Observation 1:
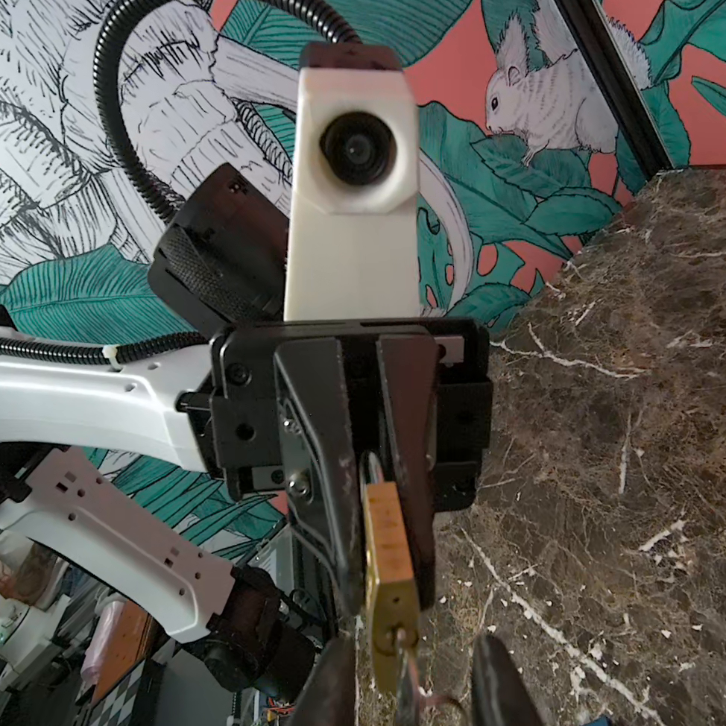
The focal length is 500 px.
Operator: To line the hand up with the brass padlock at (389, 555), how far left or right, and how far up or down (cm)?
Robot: 0.2 centimetres left and 1.0 centimetres up
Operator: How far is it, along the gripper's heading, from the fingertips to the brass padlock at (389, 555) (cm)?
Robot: 1.5 centimetres
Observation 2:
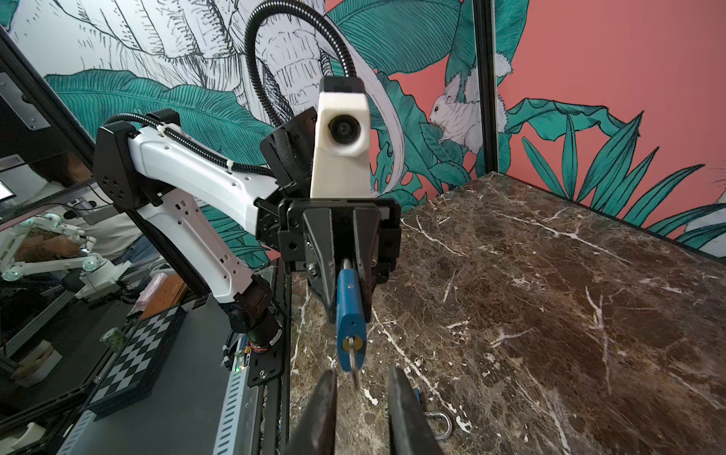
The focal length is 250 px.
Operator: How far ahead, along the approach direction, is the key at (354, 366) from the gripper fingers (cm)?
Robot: 2.5 centimetres
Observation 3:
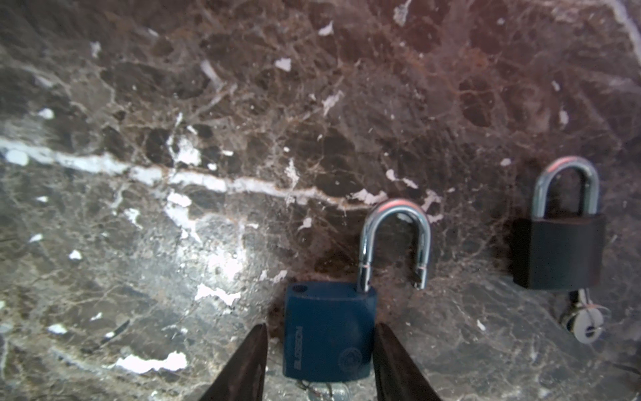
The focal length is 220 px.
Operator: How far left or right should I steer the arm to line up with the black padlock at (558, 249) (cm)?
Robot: 9.6 centimetres right
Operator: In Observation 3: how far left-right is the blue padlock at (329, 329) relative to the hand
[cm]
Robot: 0.6 centimetres right
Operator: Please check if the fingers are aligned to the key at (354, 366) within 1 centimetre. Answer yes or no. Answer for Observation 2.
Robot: No
